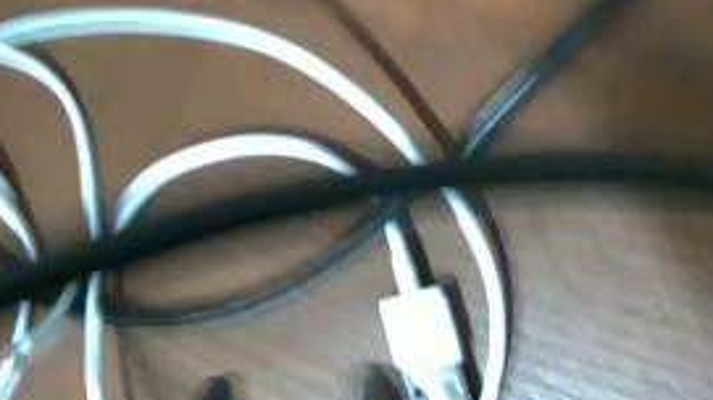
[request] Length of the straight line joining the white plug at [424, 335] and the point at [364, 319]?
[reply] 1.4 centimetres.
[request] Verify: the point at [493, 314] has smaller depth from the camera than the point at [32, 201].
a) Yes b) No
[reply] a
[request] depth of the white plug at [424, 335]
a) 18.0 centimetres b) 8.9 centimetres
[reply] a
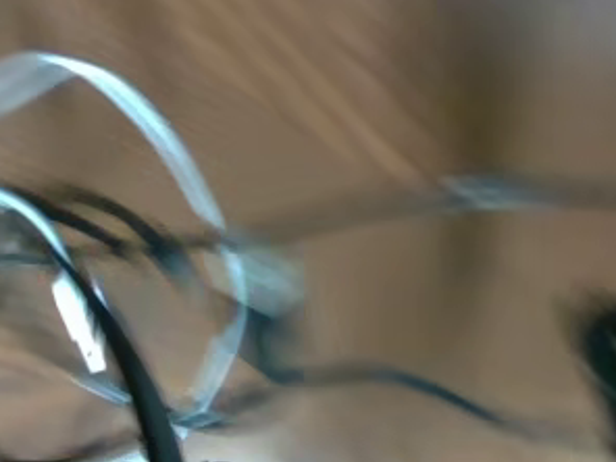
[request] Length of the straight line joining the point at [440, 411] and the point at [279, 300]?
a) 14.3 centimetres b) 29.8 centimetres c) 62.1 centimetres
[reply] b
[request] Verify: the point at [440, 411] has smaller depth from the camera than the point at [429, 211].
a) Yes b) No
[reply] b
[request] depth of the point at [294, 138]
a) 174.4 centimetres b) 40.6 centimetres c) 84.1 centimetres d) 361.7 centimetres
[reply] b
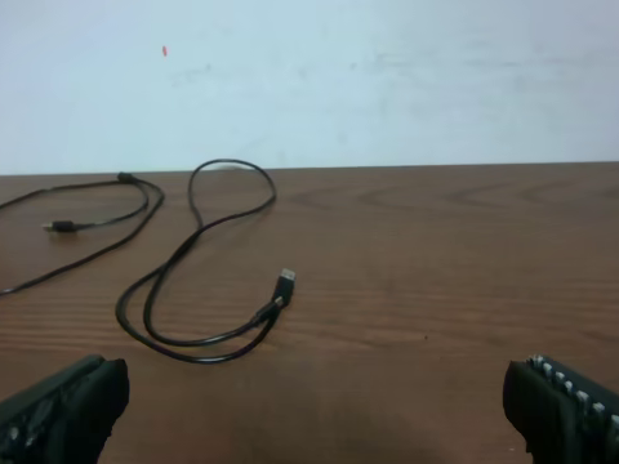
[request] Length of the straight line joining the plain white wall at [419, 77] and the point at [3, 284]?
a) 30.8 centimetres b) 52.7 centimetres
[reply] b
[request] Verify: the point at [613, 313] has smaller depth from the camera than the plain white wall at [419, 77].
a) No b) Yes
[reply] b
[request] depth of the point at [418, 170]
a) 59.5 centimetres b) 27.2 centimetres c) 40.2 centimetres d) 18.4 centimetres
[reply] a
